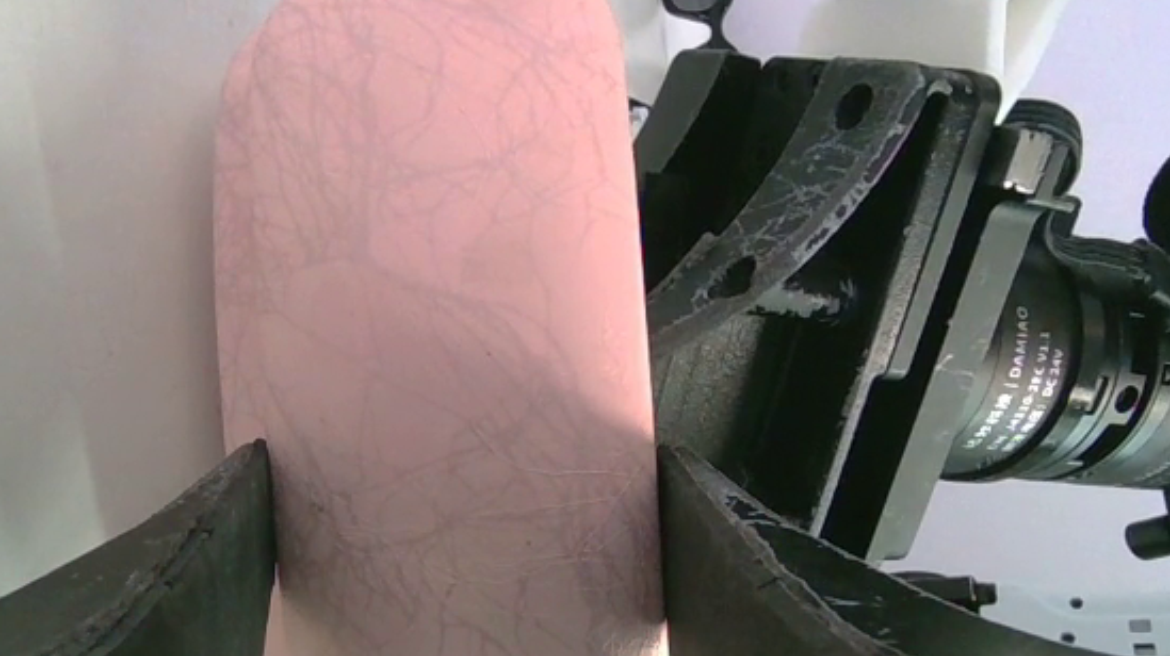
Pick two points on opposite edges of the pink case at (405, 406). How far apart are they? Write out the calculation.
Real size ≈ 6.8 cm
Edge pixels: (224, 418), (649, 390)
Apparent size = √((649 - 224)² + (418 - 390)²) = 426 px
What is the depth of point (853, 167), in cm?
14.4
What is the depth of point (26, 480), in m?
0.137
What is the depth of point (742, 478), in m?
0.170
